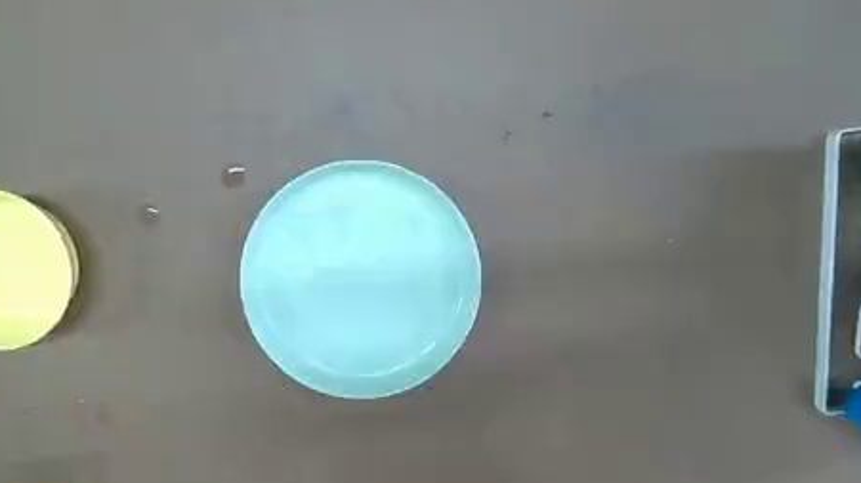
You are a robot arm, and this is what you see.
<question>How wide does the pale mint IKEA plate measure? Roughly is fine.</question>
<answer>0.18 meters wide.</answer>
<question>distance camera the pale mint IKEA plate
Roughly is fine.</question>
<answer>It's 0.58 meters away.</answer>
